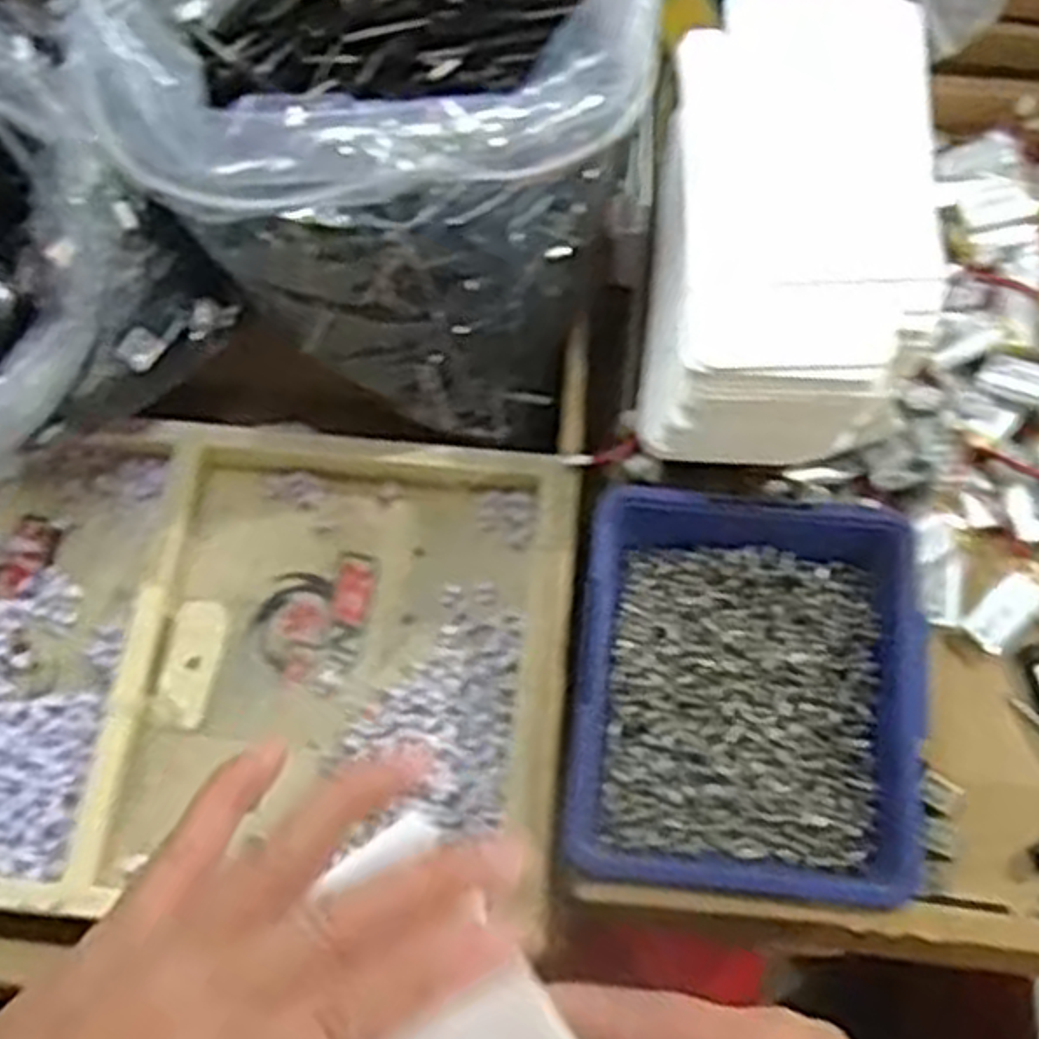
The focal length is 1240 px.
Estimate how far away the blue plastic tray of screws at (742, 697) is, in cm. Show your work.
Endpoints: (742, 499), (742, 896)
True size ≈ 15.1 cm
Apparent size = 896 - 499 = 397 px
Depth = focal length × true size / apparent size = 1240 × 15.1 / 397 = 47.2 cm
